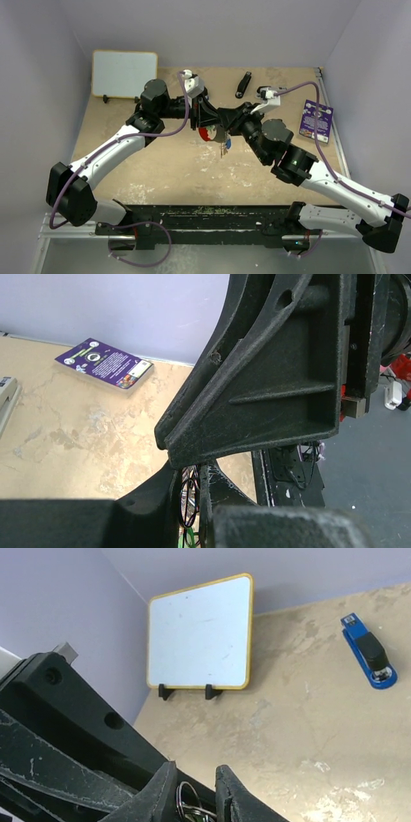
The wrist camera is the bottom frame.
the blue stapler at 369,652 forward distance from tips along the approach axis:
0.315m.
the blue stapler at 369,652 sideways distance from gripper:
Right by 0.239m.
